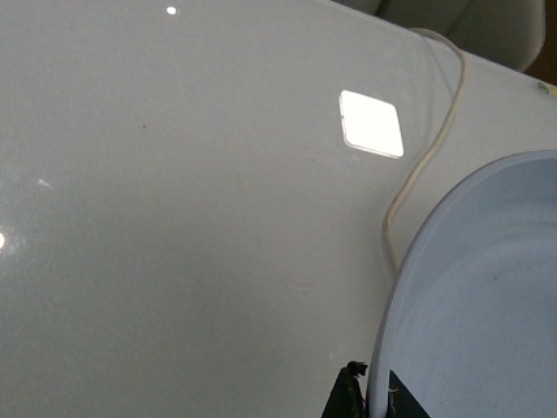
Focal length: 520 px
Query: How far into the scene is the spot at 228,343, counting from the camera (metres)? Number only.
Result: 0.371
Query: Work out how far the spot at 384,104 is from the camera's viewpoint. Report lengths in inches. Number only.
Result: 23.4
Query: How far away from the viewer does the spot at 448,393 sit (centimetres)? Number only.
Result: 11.6
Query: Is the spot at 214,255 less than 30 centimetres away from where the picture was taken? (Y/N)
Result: N
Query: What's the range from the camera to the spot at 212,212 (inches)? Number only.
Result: 16.7
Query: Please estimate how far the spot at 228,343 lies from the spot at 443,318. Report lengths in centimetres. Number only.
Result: 26.5
